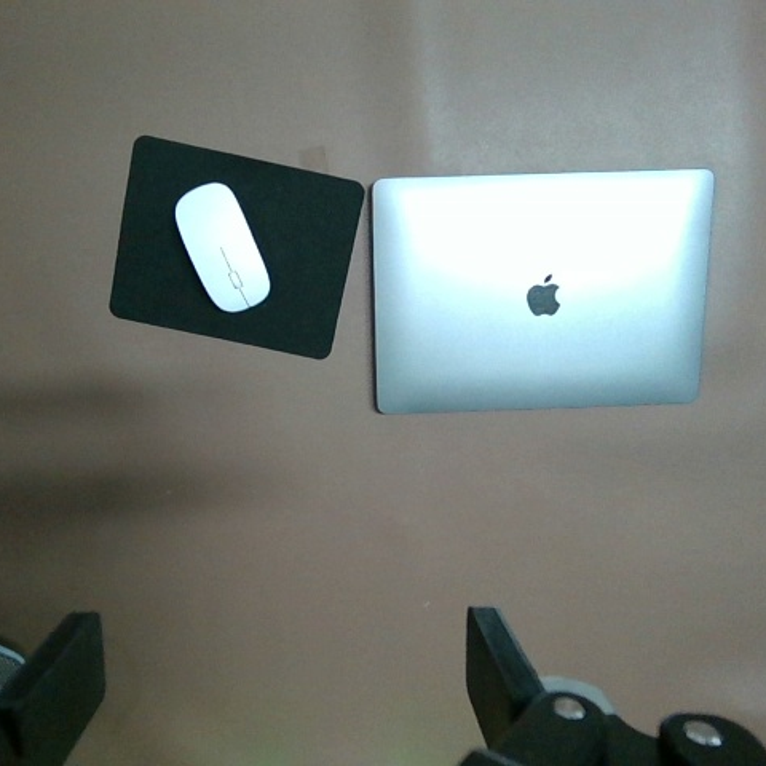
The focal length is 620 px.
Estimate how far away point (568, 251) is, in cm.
54.8
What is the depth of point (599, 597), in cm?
62.0
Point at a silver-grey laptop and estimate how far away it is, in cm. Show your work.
Pixel: (533, 291)
Endpoints: (375, 296), (705, 285)
Size in the image = sqrt((705 - 375)**2 + (296 - 285)**2) = 330 px
Physical size ~ 30.0 cm
Depth = focal length * physical size / size in the image = 620 * 30.0 / 330 = 56.4 cm
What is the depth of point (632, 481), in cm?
59.7
